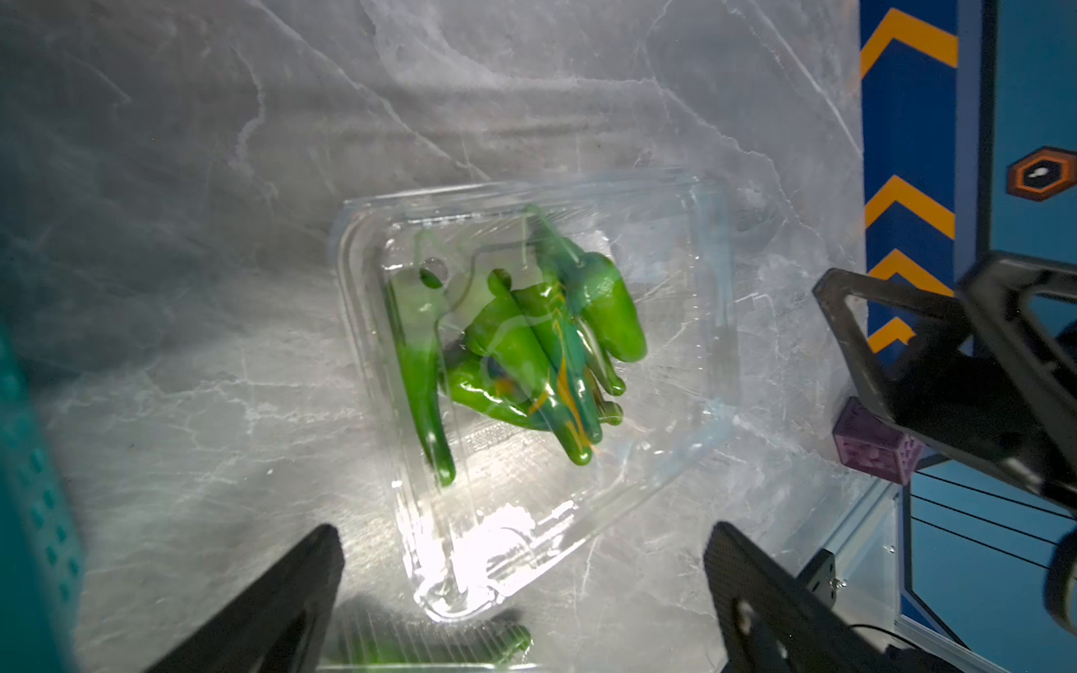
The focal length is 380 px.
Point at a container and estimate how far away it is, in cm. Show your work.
Pixel: (488, 529)
Endpoints: (519, 181), (590, 537)
Size in the image = √((590 - 519)² + (537 - 181)²) = 363 px
True size ≈ 20.9 cm
Distance from the camera = focal length · true size / size in the image = 380 · 20.9 / 363 = 21.9 cm
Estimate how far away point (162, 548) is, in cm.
13.8
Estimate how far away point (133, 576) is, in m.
0.135
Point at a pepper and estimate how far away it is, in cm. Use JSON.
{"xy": [600, 300], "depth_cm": 15.2}
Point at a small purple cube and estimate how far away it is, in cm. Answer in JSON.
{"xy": [877, 450], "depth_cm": 38.8}
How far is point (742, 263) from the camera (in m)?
0.306
